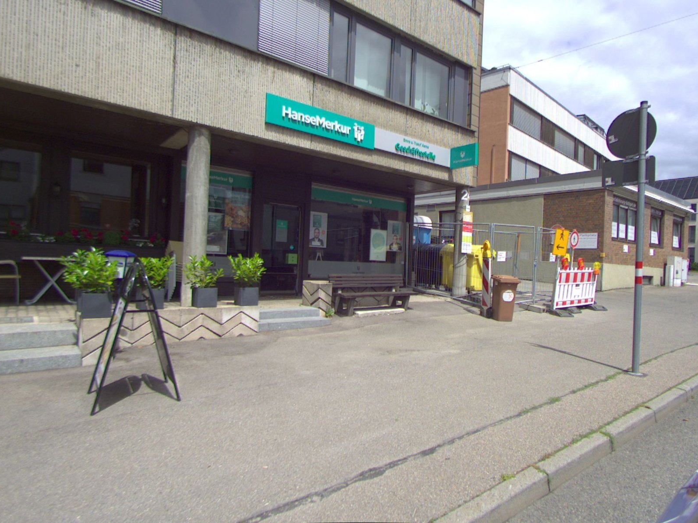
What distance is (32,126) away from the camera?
7399mm

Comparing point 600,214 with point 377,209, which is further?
point 600,214

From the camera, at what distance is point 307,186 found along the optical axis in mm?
10613

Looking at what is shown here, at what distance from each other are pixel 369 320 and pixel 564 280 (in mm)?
5751

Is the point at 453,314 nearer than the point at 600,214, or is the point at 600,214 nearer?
the point at 453,314

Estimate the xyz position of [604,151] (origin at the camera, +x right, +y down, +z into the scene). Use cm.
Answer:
(2088, -863, 3464)

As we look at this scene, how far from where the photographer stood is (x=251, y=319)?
6.63 m

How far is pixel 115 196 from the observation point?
12.8m

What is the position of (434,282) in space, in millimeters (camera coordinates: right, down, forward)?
(2579, 600, 12943)

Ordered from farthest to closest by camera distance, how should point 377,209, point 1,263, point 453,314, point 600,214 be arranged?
1. point 600,214
2. point 377,209
3. point 453,314
4. point 1,263

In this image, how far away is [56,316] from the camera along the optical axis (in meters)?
5.79

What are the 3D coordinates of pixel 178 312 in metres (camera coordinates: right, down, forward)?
(-2.32, 0.67, 5.99)

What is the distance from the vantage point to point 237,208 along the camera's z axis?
32.1 feet

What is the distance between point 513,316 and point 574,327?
3.95 feet

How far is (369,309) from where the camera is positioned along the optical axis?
850 centimetres

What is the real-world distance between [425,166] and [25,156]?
29.5 ft

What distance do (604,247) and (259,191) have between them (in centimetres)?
1373

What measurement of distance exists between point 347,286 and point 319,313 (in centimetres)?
109

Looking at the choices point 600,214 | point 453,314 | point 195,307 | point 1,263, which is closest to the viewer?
point 195,307

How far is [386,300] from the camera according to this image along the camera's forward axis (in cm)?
958

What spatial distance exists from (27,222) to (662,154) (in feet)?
32.2

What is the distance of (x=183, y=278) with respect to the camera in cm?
720

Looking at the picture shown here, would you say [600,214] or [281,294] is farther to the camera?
[600,214]
